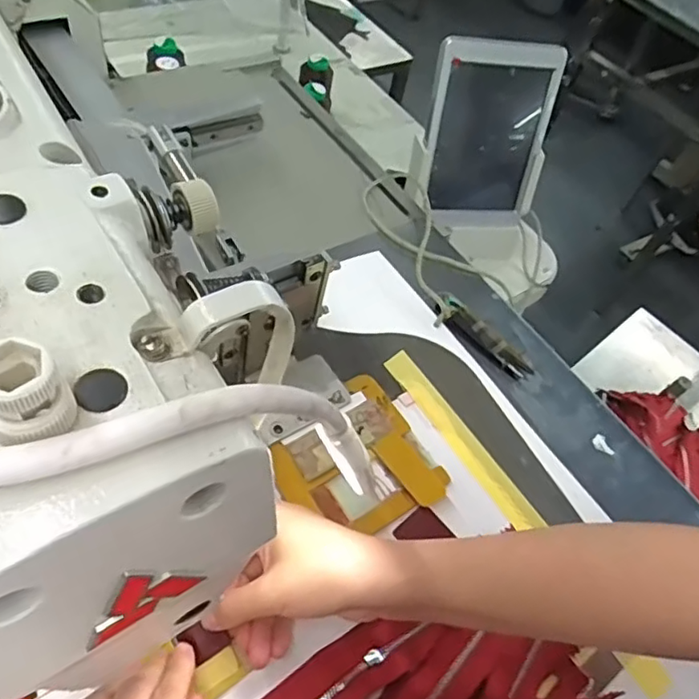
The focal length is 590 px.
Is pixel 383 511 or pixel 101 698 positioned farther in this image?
pixel 383 511

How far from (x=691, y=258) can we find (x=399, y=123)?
5.405 ft

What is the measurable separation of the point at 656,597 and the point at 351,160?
0.523m

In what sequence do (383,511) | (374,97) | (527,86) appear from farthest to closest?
1. (374,97)
2. (527,86)
3. (383,511)

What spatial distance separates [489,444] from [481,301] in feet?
0.520

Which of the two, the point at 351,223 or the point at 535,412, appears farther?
the point at 351,223

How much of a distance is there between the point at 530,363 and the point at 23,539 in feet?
1.495

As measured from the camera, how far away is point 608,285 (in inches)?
70.58

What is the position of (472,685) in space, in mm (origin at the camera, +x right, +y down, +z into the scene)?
(73, 201, 354)

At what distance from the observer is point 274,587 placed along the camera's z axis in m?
0.321

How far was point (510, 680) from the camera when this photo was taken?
0.362 metres

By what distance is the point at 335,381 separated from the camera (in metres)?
0.466

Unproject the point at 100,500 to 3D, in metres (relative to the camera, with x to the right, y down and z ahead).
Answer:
(-0.060, 0.037, 0.143)

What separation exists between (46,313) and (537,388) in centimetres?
43.2

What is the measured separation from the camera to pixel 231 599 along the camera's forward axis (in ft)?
1.064

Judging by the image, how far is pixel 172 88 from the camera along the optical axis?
680mm

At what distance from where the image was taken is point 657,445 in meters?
0.760

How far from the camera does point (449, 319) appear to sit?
53.6 cm

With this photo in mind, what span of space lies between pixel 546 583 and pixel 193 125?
1.569ft

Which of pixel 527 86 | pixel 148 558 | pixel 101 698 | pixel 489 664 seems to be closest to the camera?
pixel 148 558

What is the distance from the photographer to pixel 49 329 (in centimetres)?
16.0

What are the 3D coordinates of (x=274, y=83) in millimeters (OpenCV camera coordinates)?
(-92, -328, 734)

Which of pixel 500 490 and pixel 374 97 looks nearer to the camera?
pixel 500 490
